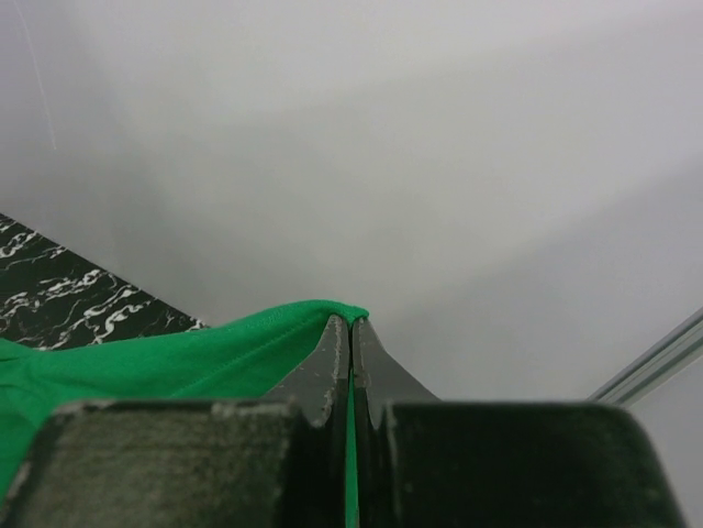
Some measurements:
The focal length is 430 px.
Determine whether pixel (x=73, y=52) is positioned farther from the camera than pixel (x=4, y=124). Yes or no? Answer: No.
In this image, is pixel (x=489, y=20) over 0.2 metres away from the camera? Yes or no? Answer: Yes.
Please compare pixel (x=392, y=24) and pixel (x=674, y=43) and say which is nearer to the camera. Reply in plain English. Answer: It's pixel (x=674, y=43).
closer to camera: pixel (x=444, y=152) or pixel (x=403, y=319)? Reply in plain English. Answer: I'd say pixel (x=444, y=152).
